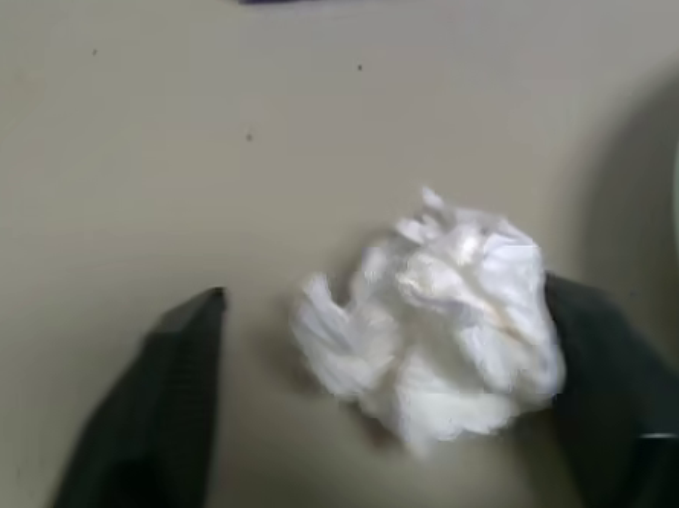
In three-dimensional space, how far apart are the spot at pixel column 205, row 243 and the white crumpled paper wad @ column 437, row 315?
(A) 6.7cm
(B) 11.6cm
A
which is deeper the spot at pixel column 116, row 234 or the white crumpled paper wad @ column 437, row 315
(A) the spot at pixel column 116, row 234
(B) the white crumpled paper wad @ column 437, row 315
A
Could you estimate how far the spot at pixel column 193, row 481 is from the camera?
(A) 20.8cm
(B) 9.5cm
B
Give me the range from the camera to the spot at pixel column 220, row 154.
(A) 16.2cm
(B) 28.1cm
A
What distance is the spot at pixel column 400, row 133 from the camera at?
(A) 49.8cm
(B) 87.0cm
(C) 16.3cm
(D) 28.5cm
C
